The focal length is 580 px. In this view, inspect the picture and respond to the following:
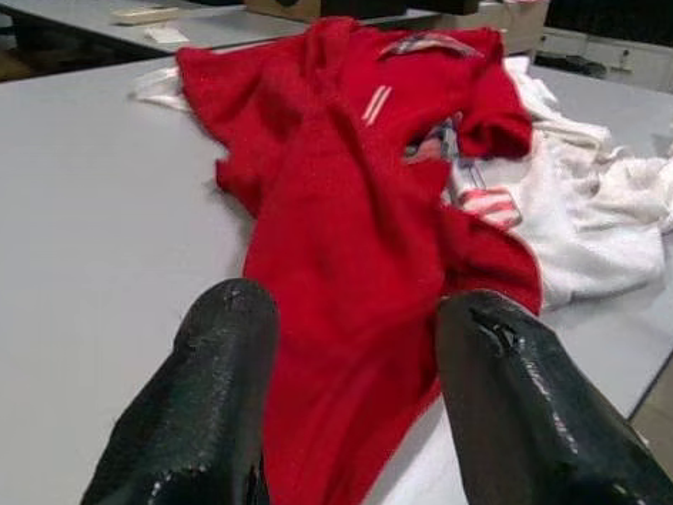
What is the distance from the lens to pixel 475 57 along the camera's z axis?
0.523 metres

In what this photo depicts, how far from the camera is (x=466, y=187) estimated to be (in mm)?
397

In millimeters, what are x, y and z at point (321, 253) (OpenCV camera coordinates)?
(-7, 1, 282)

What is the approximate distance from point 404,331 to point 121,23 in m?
0.911

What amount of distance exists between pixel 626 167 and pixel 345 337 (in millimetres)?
304

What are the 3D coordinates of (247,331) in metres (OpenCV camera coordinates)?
(-0.012, 0.011, 0.078)

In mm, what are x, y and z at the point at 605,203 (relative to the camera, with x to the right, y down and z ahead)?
(177, -32, 394)

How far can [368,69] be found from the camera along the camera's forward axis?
0.513 m

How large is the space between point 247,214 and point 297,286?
13.9 cm

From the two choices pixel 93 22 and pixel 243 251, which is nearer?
pixel 243 251

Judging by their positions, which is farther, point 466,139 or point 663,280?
point 466,139

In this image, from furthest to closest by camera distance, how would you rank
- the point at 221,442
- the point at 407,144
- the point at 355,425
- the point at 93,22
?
the point at 93,22
the point at 407,144
the point at 355,425
the point at 221,442

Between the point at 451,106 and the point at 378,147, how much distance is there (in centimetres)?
10.5

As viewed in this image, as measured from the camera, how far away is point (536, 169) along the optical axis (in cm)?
41.7

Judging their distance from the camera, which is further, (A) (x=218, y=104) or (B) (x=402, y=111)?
(A) (x=218, y=104)

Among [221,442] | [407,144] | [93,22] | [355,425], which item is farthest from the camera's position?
[93,22]

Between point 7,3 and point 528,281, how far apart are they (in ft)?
3.975

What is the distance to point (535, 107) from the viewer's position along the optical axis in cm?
52.9

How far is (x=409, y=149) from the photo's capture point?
1.342 ft

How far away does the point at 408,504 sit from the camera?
20.9cm

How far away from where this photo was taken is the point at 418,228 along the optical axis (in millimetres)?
305

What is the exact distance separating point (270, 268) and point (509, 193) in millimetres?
190

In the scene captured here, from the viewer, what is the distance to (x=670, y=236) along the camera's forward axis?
405 mm
